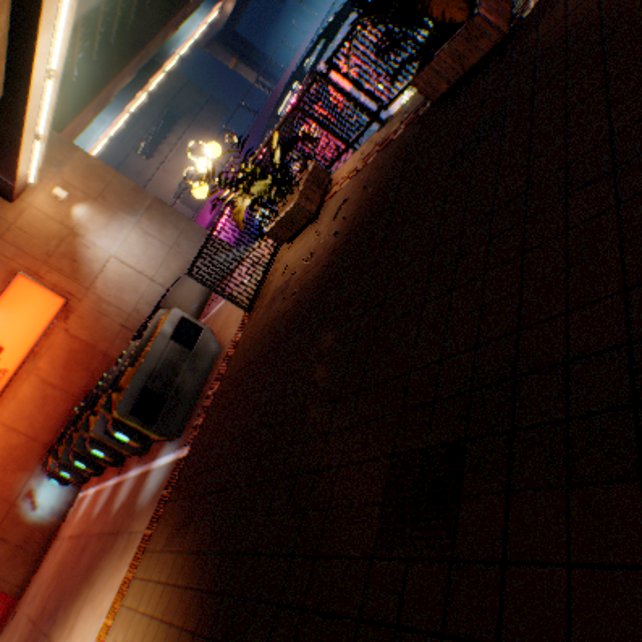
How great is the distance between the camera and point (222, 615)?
13.1ft

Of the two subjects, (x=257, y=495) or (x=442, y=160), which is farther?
(x=442, y=160)

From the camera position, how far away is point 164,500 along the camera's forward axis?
22.2 ft

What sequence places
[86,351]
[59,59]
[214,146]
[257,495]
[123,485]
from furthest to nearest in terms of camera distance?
[86,351], [59,59], [123,485], [214,146], [257,495]

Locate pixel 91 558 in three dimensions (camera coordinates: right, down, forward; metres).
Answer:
(-3.76, 3.81, 8.48)

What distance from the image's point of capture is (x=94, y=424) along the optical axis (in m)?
8.84

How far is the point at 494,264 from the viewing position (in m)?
3.44

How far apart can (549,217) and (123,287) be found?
49.8 feet

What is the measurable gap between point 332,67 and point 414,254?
4.19 metres

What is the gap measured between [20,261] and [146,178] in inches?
1380

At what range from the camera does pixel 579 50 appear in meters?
3.95

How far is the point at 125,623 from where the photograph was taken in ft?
18.4

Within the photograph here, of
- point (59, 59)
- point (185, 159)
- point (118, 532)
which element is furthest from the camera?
point (185, 159)

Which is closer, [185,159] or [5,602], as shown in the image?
[5,602]

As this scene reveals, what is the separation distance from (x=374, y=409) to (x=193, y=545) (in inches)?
105

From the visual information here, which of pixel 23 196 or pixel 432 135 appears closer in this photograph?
pixel 432 135

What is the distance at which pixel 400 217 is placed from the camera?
5.18m

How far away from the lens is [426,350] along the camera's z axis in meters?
3.58

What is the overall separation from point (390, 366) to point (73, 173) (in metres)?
16.4

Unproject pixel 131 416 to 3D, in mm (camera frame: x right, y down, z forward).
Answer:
(-2805, 1373, 7535)

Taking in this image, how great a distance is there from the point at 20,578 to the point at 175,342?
871 centimetres

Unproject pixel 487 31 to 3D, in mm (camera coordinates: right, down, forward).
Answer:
(1662, -2935, 5138)

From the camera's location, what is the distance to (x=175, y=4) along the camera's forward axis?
26792 millimetres
